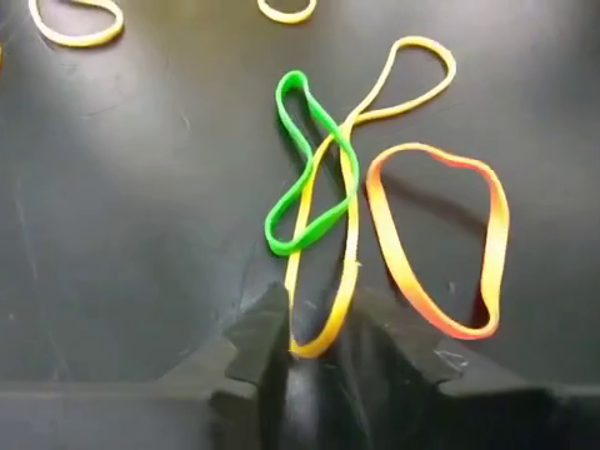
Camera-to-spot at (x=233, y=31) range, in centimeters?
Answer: 17.1 cm.
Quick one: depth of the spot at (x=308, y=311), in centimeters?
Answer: 12.2 cm.
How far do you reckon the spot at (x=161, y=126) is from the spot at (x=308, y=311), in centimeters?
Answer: 8.4 cm.
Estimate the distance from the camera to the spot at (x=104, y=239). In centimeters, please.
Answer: 12.2 cm.
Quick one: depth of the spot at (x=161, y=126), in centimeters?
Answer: 14.4 cm.
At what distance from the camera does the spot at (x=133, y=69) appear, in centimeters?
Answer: 15.4 cm.
